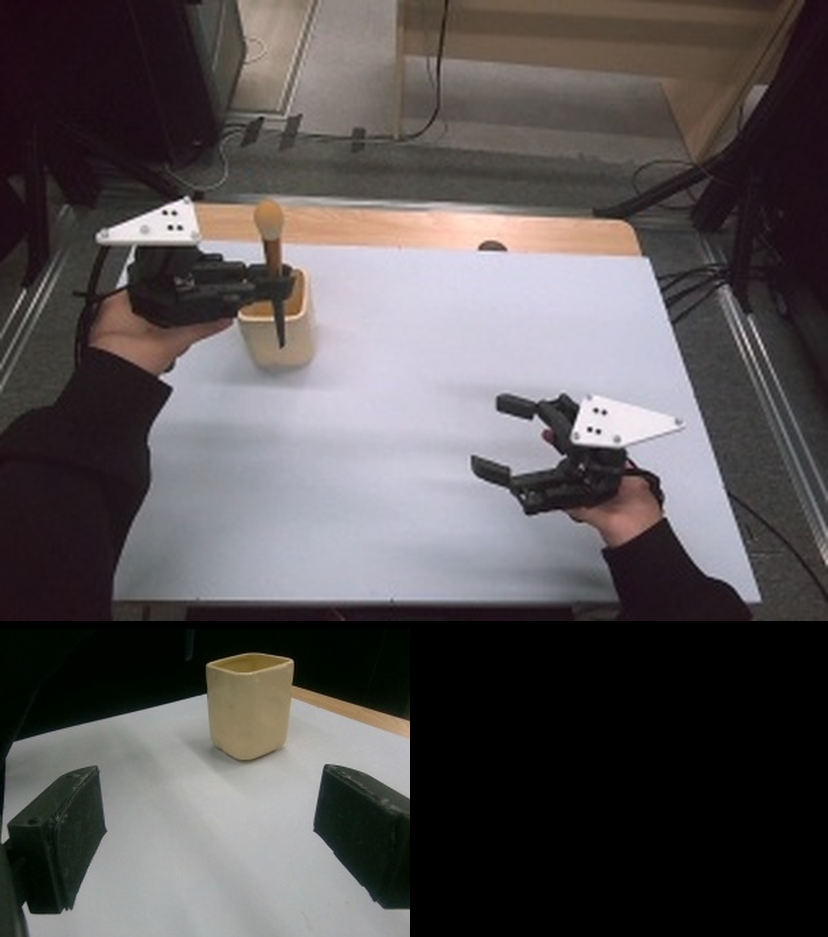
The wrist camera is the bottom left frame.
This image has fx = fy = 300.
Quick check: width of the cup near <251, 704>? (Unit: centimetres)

9.9

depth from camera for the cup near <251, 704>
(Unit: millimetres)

328

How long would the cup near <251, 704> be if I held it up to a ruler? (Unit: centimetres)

14.1

